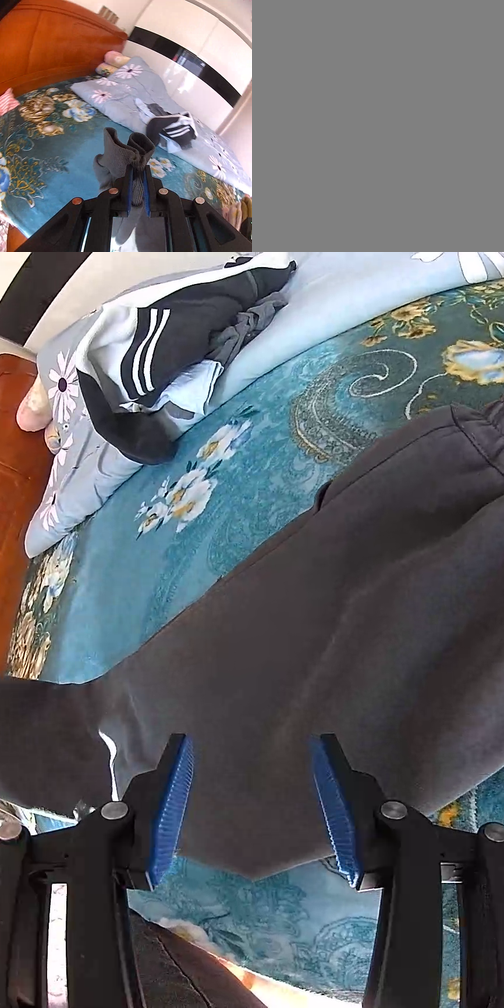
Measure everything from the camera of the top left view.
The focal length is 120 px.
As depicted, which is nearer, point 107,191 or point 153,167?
point 107,191

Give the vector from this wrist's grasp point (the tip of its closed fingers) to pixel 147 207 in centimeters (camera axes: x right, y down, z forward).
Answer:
(0.3, 1.1, -5.8)

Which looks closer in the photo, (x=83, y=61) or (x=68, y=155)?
(x=68, y=155)

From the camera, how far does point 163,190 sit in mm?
74

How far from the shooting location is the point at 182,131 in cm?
57.9

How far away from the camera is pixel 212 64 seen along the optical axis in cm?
131.3

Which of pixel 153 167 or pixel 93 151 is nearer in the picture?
pixel 93 151

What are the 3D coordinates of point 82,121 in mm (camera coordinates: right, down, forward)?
(-213, -25, 560)

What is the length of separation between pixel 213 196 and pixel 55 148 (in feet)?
2.681

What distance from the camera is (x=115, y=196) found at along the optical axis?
7.4 centimetres

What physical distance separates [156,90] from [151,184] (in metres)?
1.156

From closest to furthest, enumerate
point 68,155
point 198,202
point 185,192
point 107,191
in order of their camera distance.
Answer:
point 198,202
point 107,191
point 68,155
point 185,192

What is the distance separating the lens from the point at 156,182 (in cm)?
8.9

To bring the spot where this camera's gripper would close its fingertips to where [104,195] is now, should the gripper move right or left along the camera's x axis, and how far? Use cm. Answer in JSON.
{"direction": "left", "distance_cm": 2.8}

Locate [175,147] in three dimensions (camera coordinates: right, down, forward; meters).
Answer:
(0.260, 0.114, 0.582)

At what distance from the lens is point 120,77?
0.996 meters

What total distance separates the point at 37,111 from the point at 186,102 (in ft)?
6.264

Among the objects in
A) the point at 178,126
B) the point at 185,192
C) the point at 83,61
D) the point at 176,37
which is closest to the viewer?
the point at 185,192

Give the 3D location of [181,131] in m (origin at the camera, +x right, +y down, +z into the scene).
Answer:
(0.290, 0.027, 0.577)

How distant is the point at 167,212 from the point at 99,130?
0.525m

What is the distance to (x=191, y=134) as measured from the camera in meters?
0.610

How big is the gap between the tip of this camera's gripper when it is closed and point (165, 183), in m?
0.405

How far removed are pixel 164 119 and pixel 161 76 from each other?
1.402 metres

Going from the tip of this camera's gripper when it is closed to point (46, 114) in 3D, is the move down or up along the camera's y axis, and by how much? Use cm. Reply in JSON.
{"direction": "up", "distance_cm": 11.1}

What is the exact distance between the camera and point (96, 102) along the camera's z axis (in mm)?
658

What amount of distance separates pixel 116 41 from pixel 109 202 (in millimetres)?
1492

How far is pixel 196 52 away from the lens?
1335 millimetres
